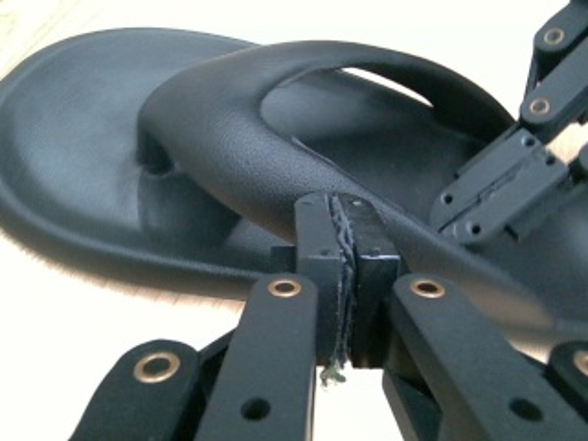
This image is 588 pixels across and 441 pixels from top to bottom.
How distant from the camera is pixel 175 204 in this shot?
144 millimetres

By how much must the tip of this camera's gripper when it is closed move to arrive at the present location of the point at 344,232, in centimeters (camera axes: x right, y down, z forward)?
(0.2, 0.1, -2.7)

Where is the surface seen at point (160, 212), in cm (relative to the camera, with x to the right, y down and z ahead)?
(-4.7, -0.3, 14.1)

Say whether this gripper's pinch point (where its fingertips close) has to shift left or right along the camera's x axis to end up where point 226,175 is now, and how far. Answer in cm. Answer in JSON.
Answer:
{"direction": "left", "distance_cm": 2.5}

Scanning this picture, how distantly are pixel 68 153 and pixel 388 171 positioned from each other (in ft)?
0.41

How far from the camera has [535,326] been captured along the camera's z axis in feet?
0.43

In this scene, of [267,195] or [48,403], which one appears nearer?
[267,195]

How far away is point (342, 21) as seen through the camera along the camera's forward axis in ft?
0.76

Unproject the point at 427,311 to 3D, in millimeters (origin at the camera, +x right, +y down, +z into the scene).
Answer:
(21, 15, 64)

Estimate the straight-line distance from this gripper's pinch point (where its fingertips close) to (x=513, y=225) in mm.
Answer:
56

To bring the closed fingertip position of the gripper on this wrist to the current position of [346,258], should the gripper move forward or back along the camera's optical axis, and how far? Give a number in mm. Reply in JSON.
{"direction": "back", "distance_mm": 33}

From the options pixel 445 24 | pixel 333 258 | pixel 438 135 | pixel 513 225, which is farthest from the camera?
pixel 445 24

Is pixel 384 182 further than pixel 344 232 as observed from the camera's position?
Yes

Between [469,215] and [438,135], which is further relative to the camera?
[438,135]

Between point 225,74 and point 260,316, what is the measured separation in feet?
0.23

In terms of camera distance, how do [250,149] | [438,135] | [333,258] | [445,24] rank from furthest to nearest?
1. [445,24]
2. [438,135]
3. [250,149]
4. [333,258]

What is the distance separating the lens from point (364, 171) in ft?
0.55

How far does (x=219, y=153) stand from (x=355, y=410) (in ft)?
0.35

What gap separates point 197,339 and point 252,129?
80 mm

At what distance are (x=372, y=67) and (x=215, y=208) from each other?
7.3cm

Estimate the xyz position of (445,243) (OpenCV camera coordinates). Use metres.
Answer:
(0.039, 0.006, 0.103)

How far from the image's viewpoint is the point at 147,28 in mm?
175

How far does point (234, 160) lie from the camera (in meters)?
0.10

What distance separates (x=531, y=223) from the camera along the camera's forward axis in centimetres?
11.8

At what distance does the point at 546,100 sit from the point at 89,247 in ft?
0.48

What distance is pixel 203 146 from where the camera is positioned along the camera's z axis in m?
0.10

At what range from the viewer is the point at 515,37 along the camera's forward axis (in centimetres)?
27.9
